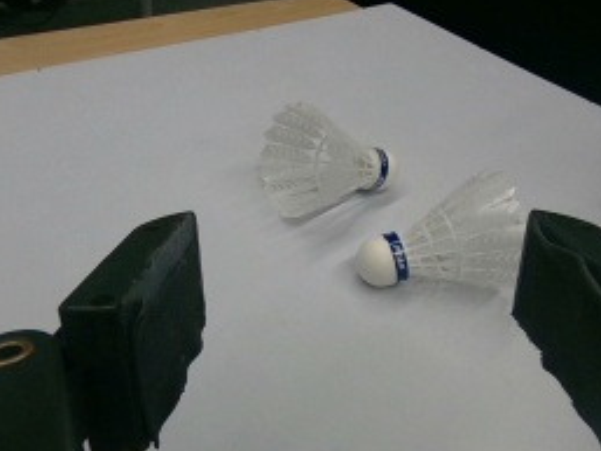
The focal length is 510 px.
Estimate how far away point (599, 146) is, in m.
0.429
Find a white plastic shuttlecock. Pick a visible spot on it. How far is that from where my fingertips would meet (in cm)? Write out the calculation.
Where the fingertips would meet: pixel (370, 275), depth: about 11.2 cm
White plastic shuttlecock: pixel (319, 167), depth: about 30.2 cm
Forward = object depth - fingertip depth = 30.2 - 11.2 = 19.0 cm
Right of the fingertips: about -1.3 cm
Down from the fingertips: about -6.1 cm
Distance = sqrt(forward^2 + right^2 + down^2) = sqrt(19.0^2 + (-1.3)^2 + (-6.1)^2) = 20.0 cm
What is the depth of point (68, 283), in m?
0.233
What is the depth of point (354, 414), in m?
0.212
